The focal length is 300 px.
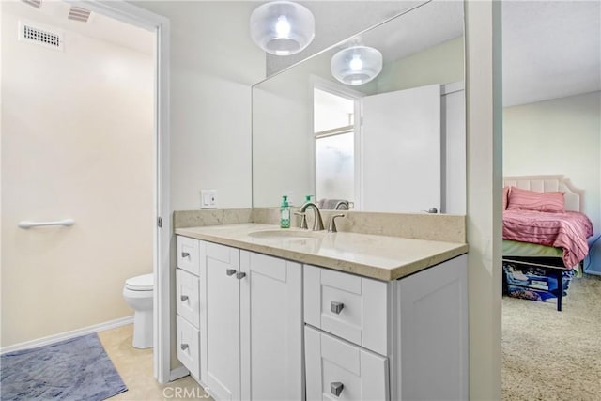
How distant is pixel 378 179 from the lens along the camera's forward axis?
156 centimetres

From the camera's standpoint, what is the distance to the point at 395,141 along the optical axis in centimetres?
152

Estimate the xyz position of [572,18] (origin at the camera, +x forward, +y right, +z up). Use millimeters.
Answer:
(2537, 2279, 1527)

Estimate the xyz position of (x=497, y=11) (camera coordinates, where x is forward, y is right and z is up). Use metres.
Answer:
(1.14, 0.74, 0.71)

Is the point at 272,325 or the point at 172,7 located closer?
the point at 272,325

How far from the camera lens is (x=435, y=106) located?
4.36 ft

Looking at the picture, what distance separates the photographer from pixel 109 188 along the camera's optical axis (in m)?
2.52

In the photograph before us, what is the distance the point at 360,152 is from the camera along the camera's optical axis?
1681 mm

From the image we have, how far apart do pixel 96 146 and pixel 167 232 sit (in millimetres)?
1251

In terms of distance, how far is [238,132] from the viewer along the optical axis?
214 centimetres

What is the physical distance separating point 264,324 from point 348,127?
115 centimetres

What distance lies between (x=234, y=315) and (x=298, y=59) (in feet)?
5.62

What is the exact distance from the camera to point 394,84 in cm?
152

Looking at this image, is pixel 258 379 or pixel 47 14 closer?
pixel 258 379

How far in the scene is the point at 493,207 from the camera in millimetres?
1106

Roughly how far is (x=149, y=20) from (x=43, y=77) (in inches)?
45.7

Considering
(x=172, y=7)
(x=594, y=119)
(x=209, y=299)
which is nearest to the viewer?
(x=209, y=299)

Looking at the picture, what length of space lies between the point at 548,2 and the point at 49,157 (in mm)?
3940

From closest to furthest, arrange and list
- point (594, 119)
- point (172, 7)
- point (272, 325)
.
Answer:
point (272, 325) < point (172, 7) < point (594, 119)

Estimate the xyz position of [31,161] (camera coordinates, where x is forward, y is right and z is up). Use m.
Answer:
(2.17, -1.93, 0.28)

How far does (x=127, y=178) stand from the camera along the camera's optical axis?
8.55 ft

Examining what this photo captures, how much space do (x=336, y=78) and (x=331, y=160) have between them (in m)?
0.49

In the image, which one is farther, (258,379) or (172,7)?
(172,7)
